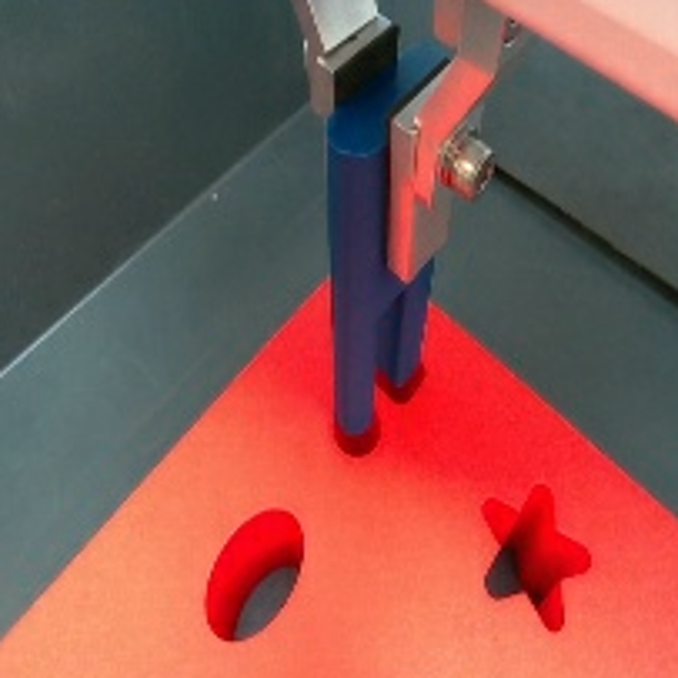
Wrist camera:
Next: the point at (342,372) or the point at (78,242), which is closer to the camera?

The point at (342,372).

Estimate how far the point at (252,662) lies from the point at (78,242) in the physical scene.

Roughly 0.200 metres.

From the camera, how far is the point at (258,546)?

Roughly 0.197 metres.

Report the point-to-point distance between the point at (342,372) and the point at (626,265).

Roughly 0.213 metres.

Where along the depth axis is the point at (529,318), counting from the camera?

Roughly 0.280 metres.

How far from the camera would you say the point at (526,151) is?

Roughly 0.313 metres.

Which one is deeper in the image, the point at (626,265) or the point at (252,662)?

The point at (626,265).

